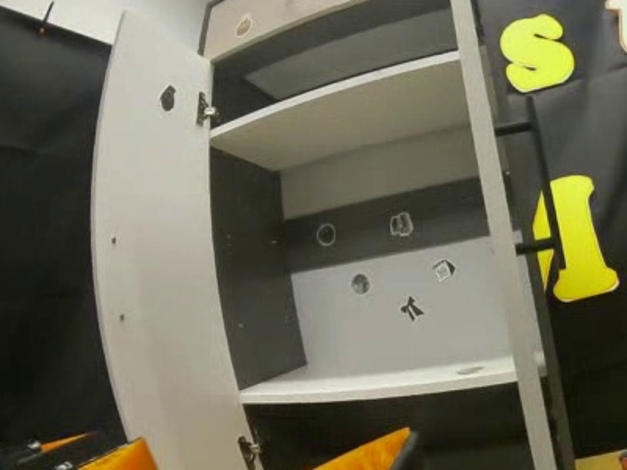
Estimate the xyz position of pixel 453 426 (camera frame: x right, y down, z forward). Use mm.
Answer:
(233, 398, 776)

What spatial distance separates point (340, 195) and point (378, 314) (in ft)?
0.83

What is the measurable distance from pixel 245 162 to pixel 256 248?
0.556 feet

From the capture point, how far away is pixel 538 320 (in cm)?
46.2

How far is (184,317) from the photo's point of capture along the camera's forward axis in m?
0.64

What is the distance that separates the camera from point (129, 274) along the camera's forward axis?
0.57 meters

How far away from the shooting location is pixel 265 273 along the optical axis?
32.67 inches

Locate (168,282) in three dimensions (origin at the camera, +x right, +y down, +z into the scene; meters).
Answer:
(-0.210, 0.066, 0.628)

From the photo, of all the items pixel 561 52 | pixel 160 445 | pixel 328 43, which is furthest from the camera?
pixel 561 52

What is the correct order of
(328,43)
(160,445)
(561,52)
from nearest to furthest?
(160,445) → (328,43) → (561,52)

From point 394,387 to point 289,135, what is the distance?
46.0 cm

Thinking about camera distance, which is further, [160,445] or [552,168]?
[552,168]

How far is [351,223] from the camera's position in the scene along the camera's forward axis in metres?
0.87

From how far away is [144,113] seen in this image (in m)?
0.62

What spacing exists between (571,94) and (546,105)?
7.2 cm

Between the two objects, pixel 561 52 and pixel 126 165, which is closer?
pixel 126 165

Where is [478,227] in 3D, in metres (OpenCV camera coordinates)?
(0.274, -0.014, 0.756)

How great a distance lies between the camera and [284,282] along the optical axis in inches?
34.54

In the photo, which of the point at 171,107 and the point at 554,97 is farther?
the point at 554,97

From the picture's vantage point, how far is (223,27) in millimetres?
717

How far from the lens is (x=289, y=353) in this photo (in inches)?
32.82

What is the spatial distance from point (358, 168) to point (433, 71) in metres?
0.34

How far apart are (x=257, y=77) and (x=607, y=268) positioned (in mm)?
860
